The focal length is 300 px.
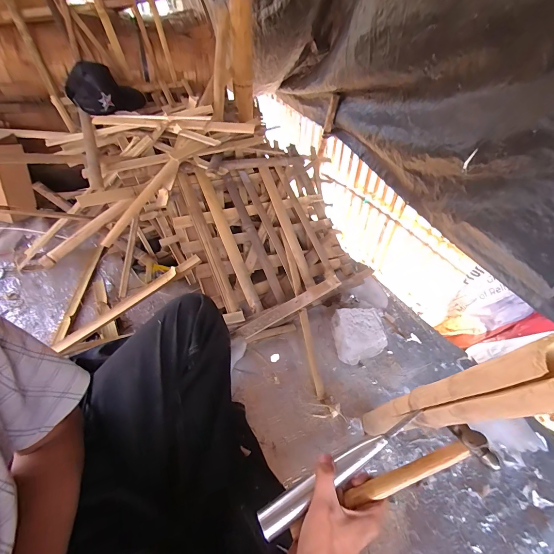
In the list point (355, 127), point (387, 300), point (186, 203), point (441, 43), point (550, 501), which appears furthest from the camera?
point (355, 127)

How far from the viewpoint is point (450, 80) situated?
1.133m

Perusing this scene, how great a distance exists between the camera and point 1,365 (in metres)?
0.263

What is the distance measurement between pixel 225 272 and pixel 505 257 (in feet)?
3.221

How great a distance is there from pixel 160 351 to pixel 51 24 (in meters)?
1.077

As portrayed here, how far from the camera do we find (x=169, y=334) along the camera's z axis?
0.530 meters

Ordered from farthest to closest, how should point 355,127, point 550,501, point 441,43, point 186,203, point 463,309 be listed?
1. point 355,127
2. point 463,309
3. point 441,43
4. point 186,203
5. point 550,501

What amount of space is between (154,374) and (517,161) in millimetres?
1216

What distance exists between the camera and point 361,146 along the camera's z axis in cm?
176.4

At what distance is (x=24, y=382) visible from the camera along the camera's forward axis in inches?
11.78

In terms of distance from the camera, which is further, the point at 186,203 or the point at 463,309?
the point at 463,309

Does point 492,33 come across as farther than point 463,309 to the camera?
No

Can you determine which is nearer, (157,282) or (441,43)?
(157,282)

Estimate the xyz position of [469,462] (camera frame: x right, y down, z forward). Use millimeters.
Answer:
(398, 383, 613)

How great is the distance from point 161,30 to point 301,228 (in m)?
0.916

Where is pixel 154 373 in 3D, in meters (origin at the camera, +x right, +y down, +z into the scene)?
(-0.202, 0.160, 0.491)

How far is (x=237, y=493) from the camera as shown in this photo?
47.1cm

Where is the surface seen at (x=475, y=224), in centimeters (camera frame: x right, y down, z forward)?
(75.1, -20.0, 112.4)

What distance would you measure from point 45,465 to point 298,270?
0.678 metres

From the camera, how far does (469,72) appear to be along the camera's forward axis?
1.046 m

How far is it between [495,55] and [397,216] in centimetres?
81.2

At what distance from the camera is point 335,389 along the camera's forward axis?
0.707 meters

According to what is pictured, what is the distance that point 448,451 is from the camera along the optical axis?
0.379m
